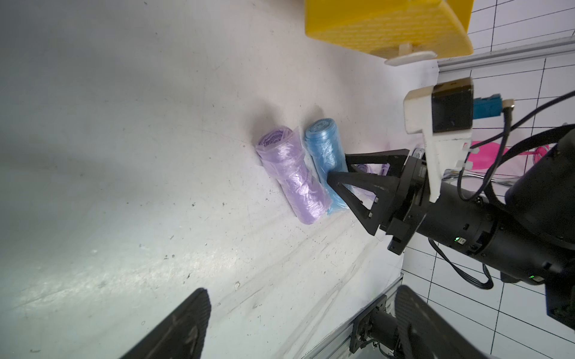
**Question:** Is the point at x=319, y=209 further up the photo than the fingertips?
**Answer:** Yes

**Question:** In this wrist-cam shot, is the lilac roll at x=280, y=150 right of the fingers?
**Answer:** No

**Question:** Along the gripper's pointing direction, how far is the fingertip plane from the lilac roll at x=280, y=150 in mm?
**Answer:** 100

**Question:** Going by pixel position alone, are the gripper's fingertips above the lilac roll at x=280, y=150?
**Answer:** No

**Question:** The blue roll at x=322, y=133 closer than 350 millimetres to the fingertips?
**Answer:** Yes

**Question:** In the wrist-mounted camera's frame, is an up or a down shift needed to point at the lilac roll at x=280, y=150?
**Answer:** up

